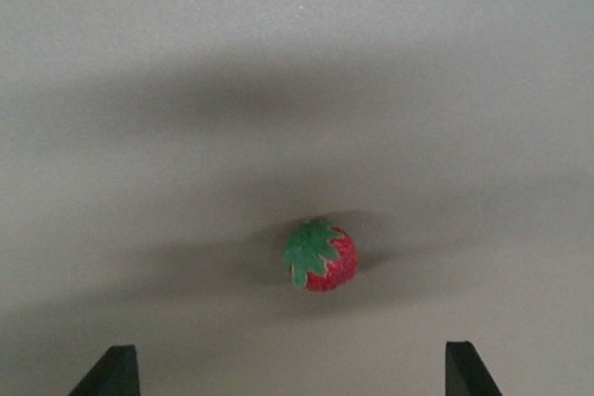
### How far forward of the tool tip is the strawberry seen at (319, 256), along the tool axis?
6.7 centimeters

